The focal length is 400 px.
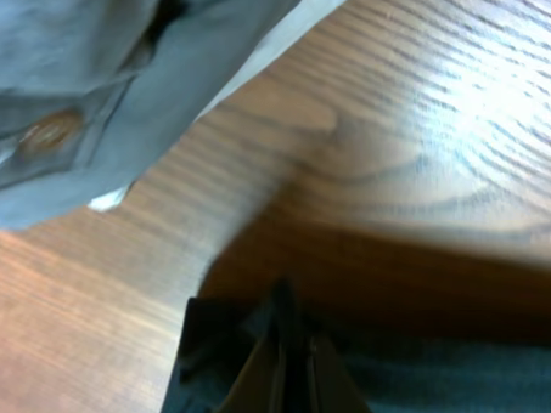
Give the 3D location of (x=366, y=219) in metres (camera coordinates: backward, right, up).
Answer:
(-0.167, 0.039, -0.005)

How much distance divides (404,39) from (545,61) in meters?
0.051

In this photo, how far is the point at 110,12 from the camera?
77 millimetres

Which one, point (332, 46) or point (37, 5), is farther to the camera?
point (332, 46)

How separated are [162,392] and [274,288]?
0.321 ft

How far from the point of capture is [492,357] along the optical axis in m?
0.171

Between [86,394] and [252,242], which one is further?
[86,394]

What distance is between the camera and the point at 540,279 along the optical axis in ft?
0.526

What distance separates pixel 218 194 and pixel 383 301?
0.292ft

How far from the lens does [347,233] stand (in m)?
0.170

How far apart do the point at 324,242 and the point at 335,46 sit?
0.080 metres

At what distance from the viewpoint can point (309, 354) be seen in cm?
7.6

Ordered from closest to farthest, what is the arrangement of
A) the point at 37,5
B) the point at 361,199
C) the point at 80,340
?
the point at 37,5 < the point at 361,199 < the point at 80,340

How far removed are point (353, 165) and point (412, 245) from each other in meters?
0.044

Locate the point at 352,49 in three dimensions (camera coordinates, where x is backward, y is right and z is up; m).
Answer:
(-0.146, 0.029, 0.059)

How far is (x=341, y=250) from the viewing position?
17.4cm

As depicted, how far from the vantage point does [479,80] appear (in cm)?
14.0

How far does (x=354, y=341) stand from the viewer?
0.601 ft

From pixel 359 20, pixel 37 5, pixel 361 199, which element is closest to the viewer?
pixel 37 5

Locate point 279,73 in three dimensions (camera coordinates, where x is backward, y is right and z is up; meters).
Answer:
(-0.154, 0.002, 0.052)

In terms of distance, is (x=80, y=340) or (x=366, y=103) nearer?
(x=366, y=103)

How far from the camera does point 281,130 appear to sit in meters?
0.161

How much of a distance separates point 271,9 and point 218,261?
0.119m
